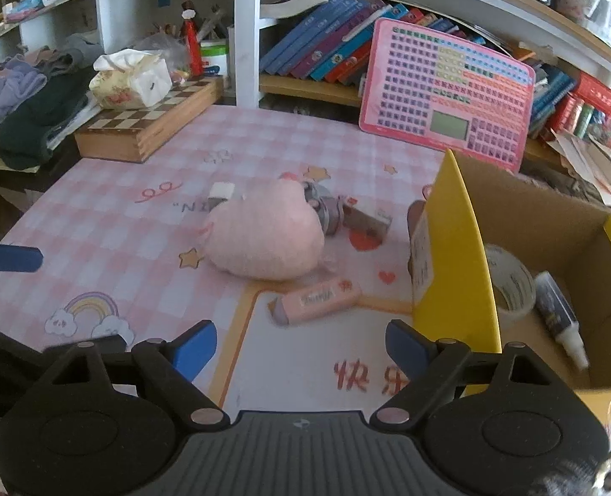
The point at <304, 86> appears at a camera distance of 55.6 cm.
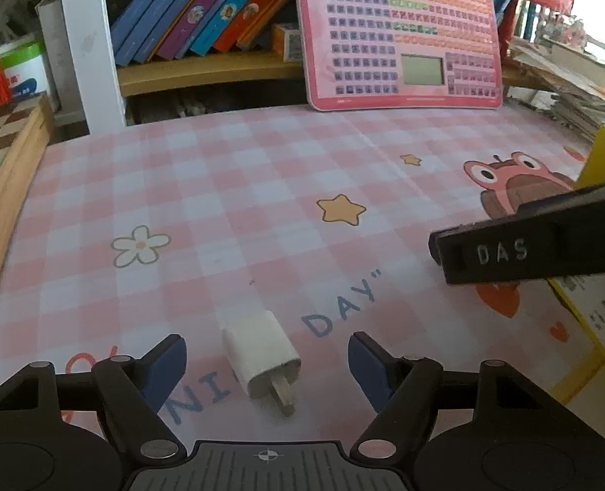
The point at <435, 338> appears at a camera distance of 19.4 cm.
